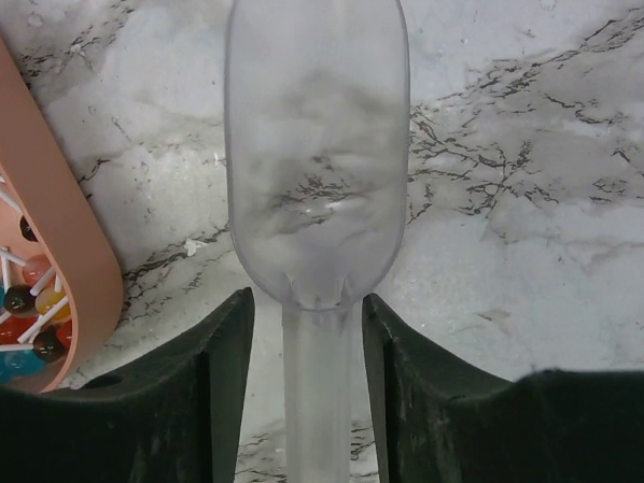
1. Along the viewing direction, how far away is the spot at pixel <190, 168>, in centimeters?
That's 17.9 cm.
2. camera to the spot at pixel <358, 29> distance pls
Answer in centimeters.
Looks like 16.8 cm.
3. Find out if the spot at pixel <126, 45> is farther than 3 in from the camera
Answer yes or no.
yes
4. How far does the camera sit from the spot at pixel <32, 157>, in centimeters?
15.3 cm from the camera.
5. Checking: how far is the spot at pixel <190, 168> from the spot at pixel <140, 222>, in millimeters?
Somewhere around 33 mm.
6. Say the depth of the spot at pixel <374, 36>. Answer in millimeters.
168 mm, roughly.
